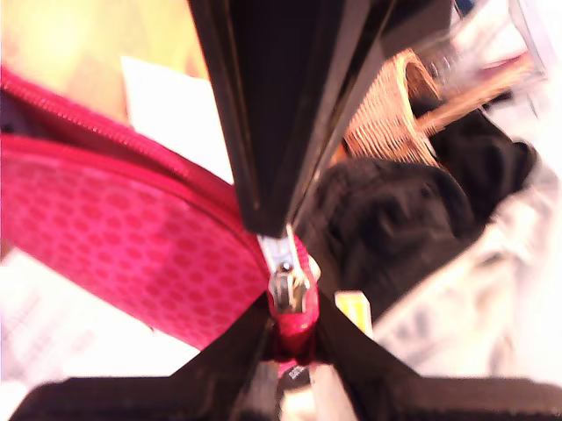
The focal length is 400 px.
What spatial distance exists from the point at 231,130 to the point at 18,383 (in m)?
0.247

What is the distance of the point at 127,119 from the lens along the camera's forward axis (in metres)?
0.352

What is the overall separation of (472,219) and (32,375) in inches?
19.89

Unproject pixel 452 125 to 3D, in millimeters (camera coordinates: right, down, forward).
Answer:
(267, -140, 644)

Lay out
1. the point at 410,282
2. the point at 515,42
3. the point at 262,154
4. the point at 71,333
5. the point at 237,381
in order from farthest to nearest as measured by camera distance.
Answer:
1. the point at 515,42
2. the point at 410,282
3. the point at 71,333
4. the point at 262,154
5. the point at 237,381

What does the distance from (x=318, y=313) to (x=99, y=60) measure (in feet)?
1.108

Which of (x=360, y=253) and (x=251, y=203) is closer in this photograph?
(x=251, y=203)

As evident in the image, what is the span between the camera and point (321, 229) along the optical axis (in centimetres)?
48.1

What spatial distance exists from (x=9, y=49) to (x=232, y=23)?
290 mm

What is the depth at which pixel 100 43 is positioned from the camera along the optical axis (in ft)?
1.160

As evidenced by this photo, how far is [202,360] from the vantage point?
8.3cm

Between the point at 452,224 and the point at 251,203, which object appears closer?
the point at 251,203

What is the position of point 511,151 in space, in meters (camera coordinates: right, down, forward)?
(0.326, -0.089, 0.581)

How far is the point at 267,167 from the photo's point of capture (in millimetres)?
94

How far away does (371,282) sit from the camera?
1.628 ft

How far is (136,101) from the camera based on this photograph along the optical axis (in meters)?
0.365

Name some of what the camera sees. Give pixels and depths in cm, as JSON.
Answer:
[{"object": "slider", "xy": [285, 284], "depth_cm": 10.1}]

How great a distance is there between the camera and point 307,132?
0.087 metres
